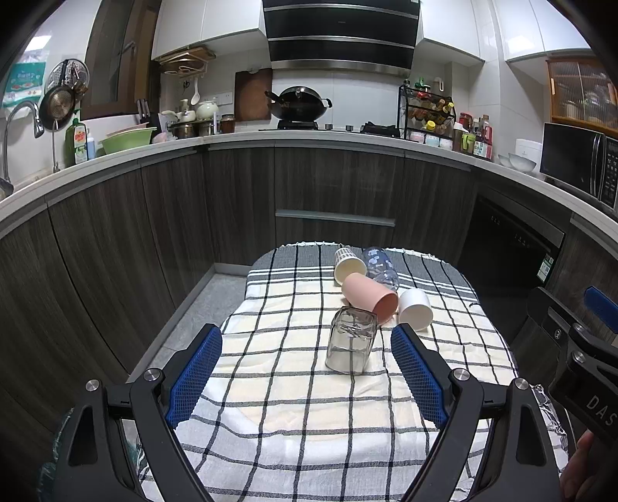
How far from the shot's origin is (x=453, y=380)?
2.55 inches

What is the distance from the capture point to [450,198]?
960mm

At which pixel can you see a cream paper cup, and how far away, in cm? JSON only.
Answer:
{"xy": [348, 264], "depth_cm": 50.8}

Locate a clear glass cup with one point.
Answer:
(350, 340)

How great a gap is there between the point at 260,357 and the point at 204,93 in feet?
5.757

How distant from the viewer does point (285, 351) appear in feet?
1.201

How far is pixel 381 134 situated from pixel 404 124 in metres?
0.342

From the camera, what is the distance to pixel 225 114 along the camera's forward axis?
1279 mm

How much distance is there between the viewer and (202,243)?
115.1 cm

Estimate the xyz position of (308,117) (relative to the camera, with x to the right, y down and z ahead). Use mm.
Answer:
(11, -775, 1105)

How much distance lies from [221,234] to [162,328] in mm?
593

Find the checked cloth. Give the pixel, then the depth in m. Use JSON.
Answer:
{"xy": [301, 409], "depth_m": 0.274}

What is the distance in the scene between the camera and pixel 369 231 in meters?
1.111

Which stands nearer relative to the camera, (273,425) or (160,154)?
(273,425)

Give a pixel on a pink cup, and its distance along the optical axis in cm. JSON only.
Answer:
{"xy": [370, 296], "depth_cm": 40.5}

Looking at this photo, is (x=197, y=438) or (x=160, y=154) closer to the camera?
(x=197, y=438)

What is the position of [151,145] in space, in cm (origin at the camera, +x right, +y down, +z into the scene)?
(-54.8, -41.0, 62.9)

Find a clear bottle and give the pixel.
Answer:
[379, 268]

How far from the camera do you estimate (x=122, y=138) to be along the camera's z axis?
721mm

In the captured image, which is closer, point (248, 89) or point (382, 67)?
point (382, 67)

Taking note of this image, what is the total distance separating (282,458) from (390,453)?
0.442 feet

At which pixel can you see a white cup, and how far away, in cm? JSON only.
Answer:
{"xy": [414, 309], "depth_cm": 38.6}

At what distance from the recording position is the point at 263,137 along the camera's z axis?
932 millimetres
